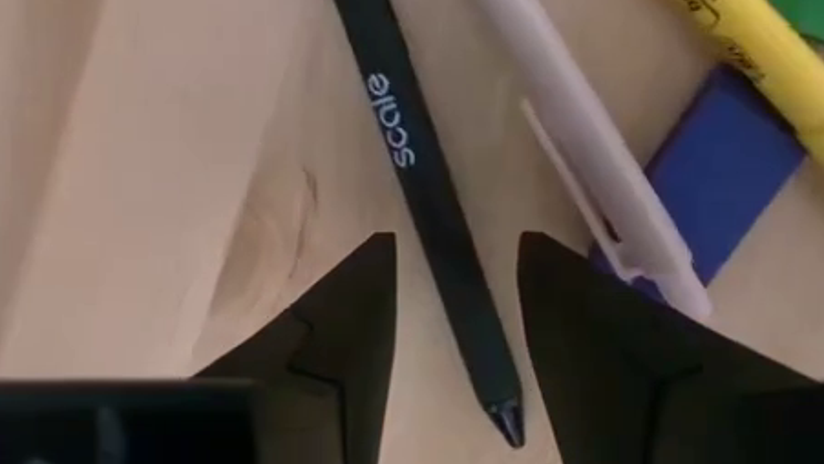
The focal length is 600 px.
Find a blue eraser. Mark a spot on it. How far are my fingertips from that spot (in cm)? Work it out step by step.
Where the fingertips would meet: pixel (467, 252), depth ≈ 10.9 cm
Blue eraser: pixel (726, 161), depth ≈ 10.7 cm
Ahead = object depth - fingertip depth = 10.7 - 10.9 = -0.2 cm
Right of the fingertips ≈ 4.7 cm
Down from the fingertips ≈ -1.7 cm
Total distance = √(ahead² + right² + down²) = √((-0.2)² + 4.7² + (-1.7)²) = 5.0 cm
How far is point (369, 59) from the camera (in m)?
0.11
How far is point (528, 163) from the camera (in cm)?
11.4
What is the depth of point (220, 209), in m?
0.12
